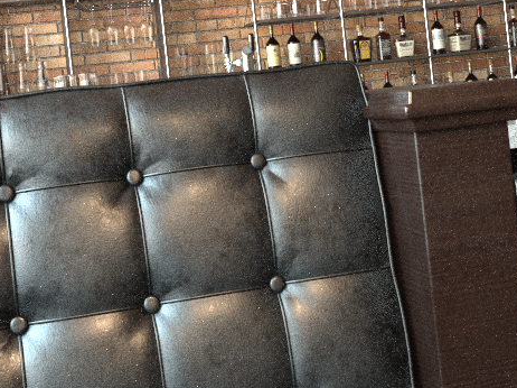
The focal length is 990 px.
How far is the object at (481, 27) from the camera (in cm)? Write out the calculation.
Opposite edges: (479, 6), (482, 49)
Physical span ≈ 29.1 cm
Span in pixels = √((482 − 479)² + (49 − 6)²) = 43 px
Distance = focal length × physical span / span in pixels = 990 × 29.1 / 43 = 670.0 cm
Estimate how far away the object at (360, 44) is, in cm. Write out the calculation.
Opposite edges: (359, 26), (363, 63)
Physical span ≈ 23.8 cm
Span in pixels = √((363 − 359)² + (63 − 26)²) = 37 px
Distance = focal length × physical span / span in pixels = 990 × 23.8 / 37 = 636.8 cm
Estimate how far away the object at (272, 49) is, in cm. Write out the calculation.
Opposite edges: (269, 25), (273, 68)
Physical span ≈ 27.3 cm
Span in pixels = √((273 − 269)² + (68 − 25)²) = 43 px
Distance = focal length × physical span / span in pixels = 990 × 27.3 / 43 = 628.5 cm
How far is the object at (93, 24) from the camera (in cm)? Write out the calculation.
Opposite edges: (95, 8), (92, 44)
Physical span ≈ 21.6 cm
Span in pixels = √((95 − 92)² + (44 − 8)²) = 36 px
Distance = focal length × physical span / span in pixels = 990 × 21.6 / 36 = 594.0 cm
